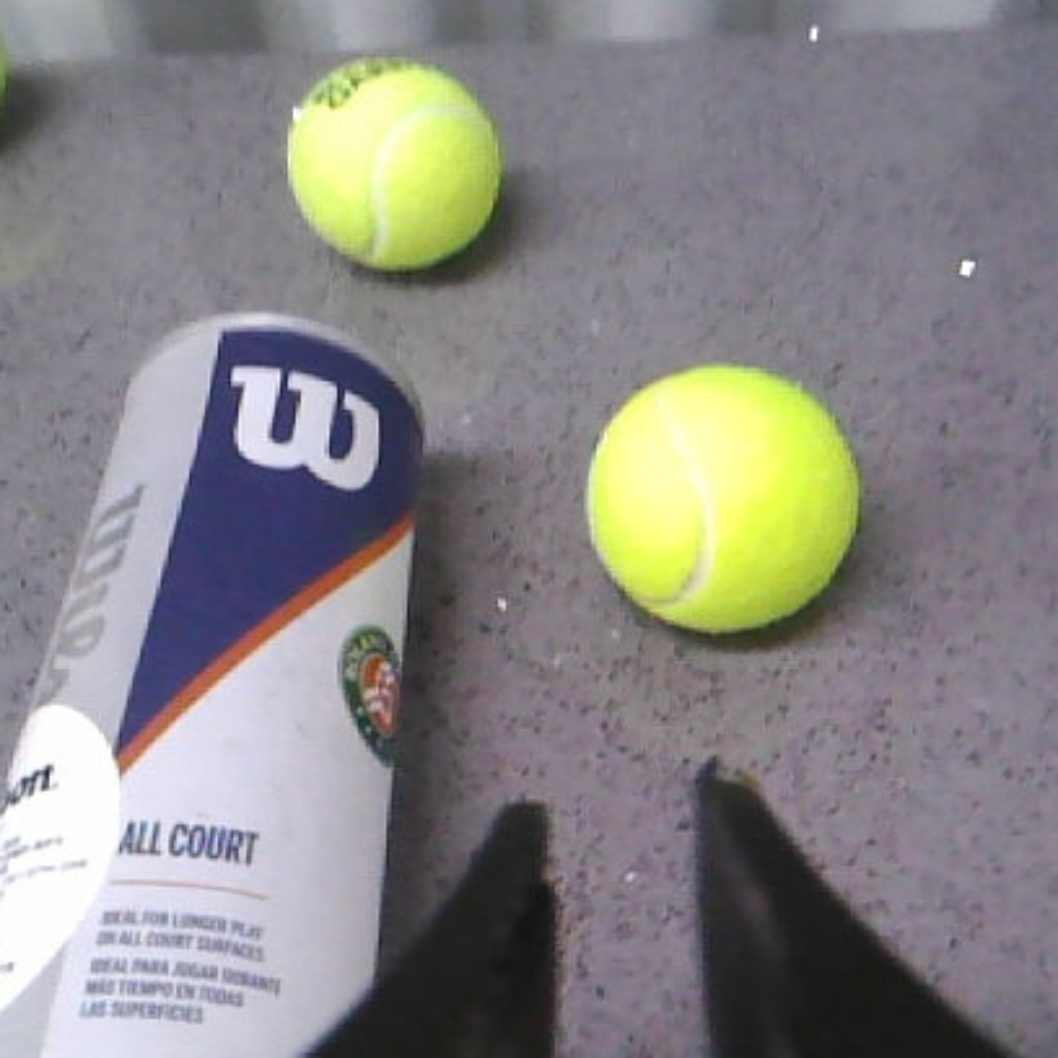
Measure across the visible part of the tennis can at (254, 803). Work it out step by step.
True size ≈ 6.8 cm
Edge pixels: (21, 731), (385, 844)
Size in the image = √((385 - 21)² + (844 - 731)²) = 381 px
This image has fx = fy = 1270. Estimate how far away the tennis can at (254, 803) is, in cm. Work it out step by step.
Distance from the camera = focal length · true size / size in the image = 1270 · 6.8 / 381 = 22.7 cm
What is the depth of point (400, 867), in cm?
27.8
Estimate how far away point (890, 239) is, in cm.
42.2
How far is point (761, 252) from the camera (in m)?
0.419
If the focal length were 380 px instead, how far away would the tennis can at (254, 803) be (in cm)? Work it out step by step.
Distance from the camera = focal length · true size / size in the image = 380 · 6.8 / 381 = 6.8 cm
